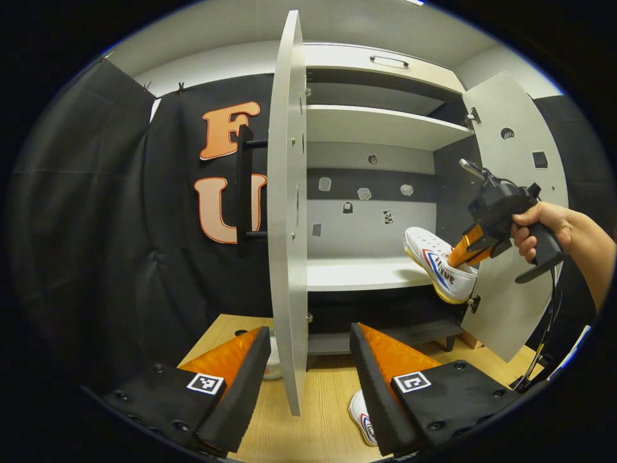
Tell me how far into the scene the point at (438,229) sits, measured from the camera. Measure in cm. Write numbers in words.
Sixty-five centimetres.

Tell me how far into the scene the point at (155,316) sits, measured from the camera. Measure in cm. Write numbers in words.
Sixty-eight centimetres.

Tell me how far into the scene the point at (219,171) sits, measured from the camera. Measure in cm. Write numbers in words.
Seventy-seven centimetres.

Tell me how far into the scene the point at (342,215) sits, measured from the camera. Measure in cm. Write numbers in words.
Sixty-six centimetres.

